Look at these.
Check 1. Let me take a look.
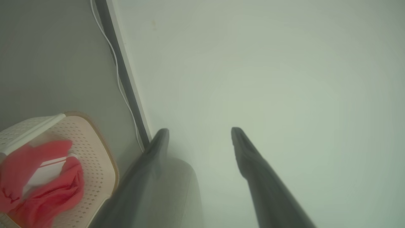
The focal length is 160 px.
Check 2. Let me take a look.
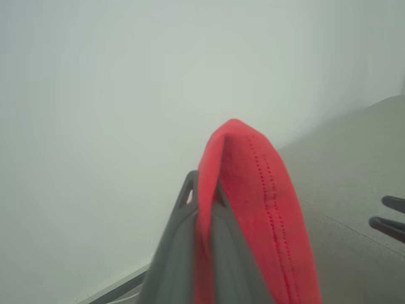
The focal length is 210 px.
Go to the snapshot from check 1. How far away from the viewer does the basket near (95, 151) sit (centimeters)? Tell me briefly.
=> The camera is 43.6 centimetres from the basket near (95, 151).
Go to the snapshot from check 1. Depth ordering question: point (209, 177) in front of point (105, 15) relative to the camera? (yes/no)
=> no
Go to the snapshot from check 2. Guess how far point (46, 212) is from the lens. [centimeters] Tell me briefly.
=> Maybe 48.5 centimetres.
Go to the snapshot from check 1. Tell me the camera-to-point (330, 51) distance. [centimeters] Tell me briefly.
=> Looks like 52.0 centimetres.
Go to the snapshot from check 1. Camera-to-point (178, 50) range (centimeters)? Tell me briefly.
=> I'd say 60.4 centimetres.
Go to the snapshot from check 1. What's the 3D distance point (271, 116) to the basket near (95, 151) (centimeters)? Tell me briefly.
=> approx 67.7 centimetres
